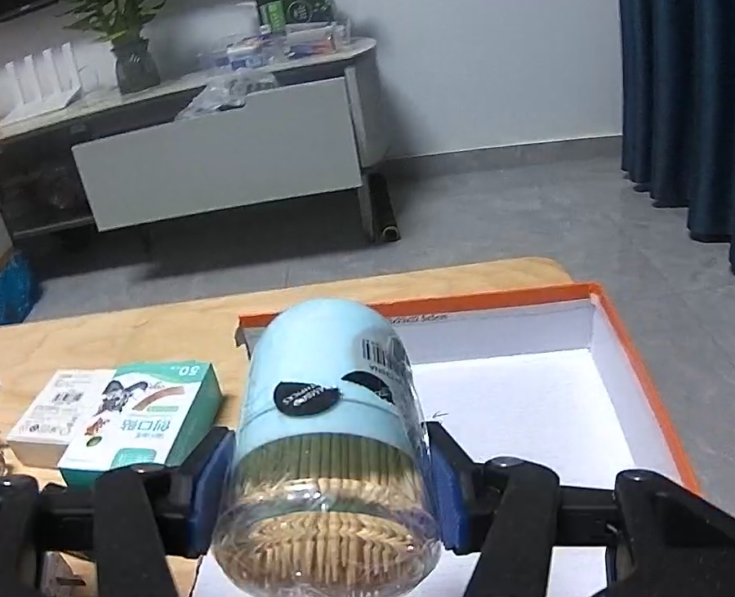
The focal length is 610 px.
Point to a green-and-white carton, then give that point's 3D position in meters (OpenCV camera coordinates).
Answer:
[134, 427], at (-0.129, 0.072, 0.316)

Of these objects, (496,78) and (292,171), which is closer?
(292,171)

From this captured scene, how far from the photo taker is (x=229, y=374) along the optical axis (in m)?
0.41

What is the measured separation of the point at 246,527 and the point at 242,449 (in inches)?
0.75

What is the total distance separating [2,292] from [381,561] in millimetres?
1417

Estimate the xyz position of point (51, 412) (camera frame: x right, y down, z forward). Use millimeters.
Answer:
(-200, 73, 344)

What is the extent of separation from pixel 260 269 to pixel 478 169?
71.0 centimetres

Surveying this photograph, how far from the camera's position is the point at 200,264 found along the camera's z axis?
1427 mm

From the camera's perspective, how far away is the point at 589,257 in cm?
121.8

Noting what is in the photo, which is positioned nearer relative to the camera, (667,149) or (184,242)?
(667,149)

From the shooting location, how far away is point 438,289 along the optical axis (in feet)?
1.50

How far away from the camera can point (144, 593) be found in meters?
0.06

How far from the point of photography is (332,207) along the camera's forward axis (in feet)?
5.25

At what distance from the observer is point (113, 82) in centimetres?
147.5

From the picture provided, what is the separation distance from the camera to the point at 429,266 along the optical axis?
1.27 meters

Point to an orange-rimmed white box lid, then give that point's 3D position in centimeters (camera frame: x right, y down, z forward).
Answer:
(535, 401), at (9.6, 5.8, 33.5)

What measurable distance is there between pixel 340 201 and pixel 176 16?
673 millimetres

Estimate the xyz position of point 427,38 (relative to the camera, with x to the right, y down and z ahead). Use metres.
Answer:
(0.166, -0.685, 1.503)
